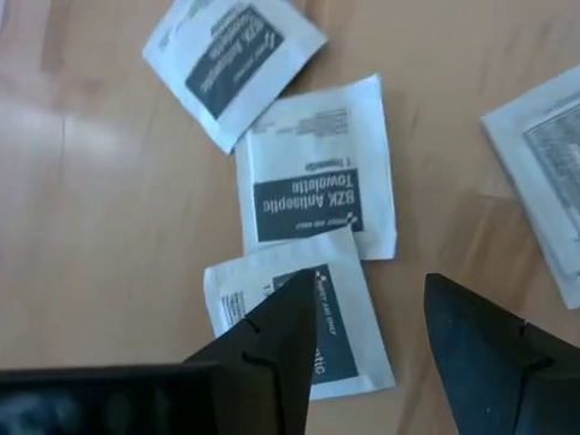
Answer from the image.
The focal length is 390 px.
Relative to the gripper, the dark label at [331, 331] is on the left.
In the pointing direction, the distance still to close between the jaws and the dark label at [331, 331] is 9 mm.
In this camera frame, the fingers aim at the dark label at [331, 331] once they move down.
